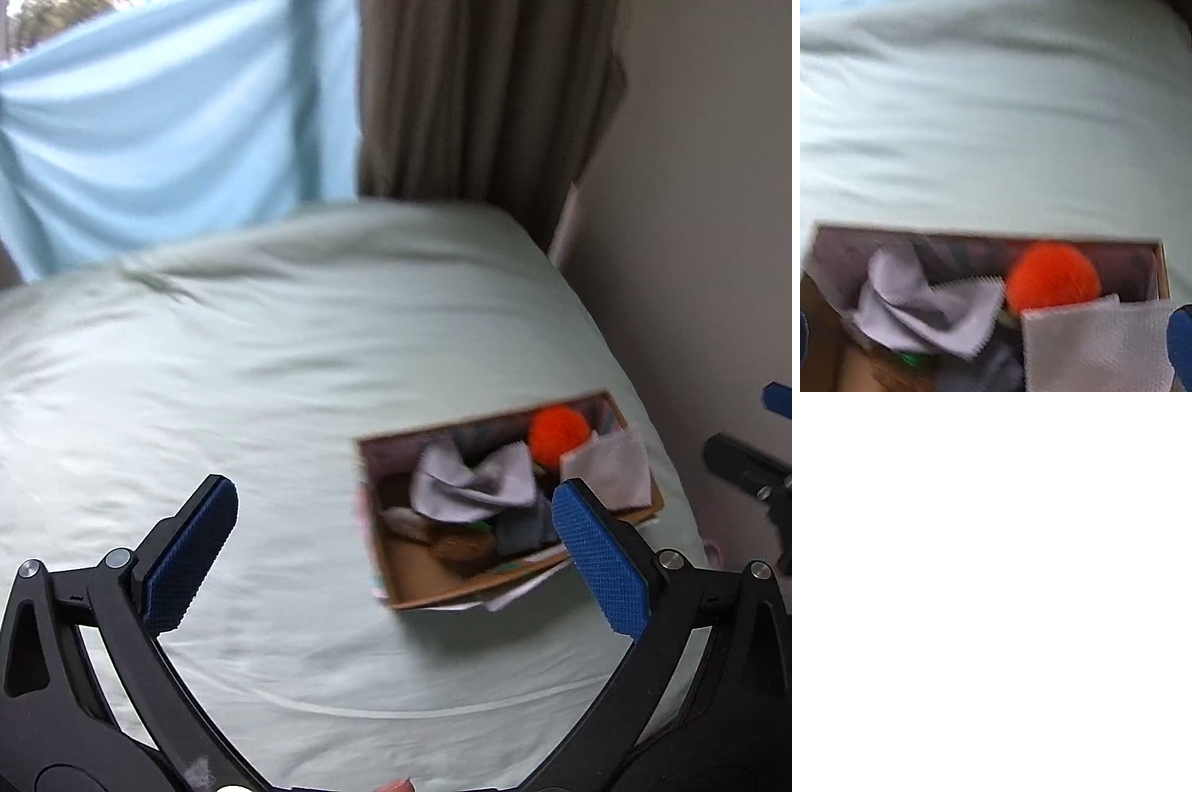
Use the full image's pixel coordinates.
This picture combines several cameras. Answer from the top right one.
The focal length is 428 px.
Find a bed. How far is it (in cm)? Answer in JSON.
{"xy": [880, 130], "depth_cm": 57.6}
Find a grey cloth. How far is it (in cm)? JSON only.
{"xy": [914, 310], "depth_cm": 32.7}
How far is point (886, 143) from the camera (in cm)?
55.9
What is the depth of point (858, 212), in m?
0.499
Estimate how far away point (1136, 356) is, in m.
0.270
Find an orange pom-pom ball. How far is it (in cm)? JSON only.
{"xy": [1053, 275], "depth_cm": 30.1}
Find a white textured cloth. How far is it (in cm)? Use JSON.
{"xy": [1098, 362], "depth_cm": 28.1}
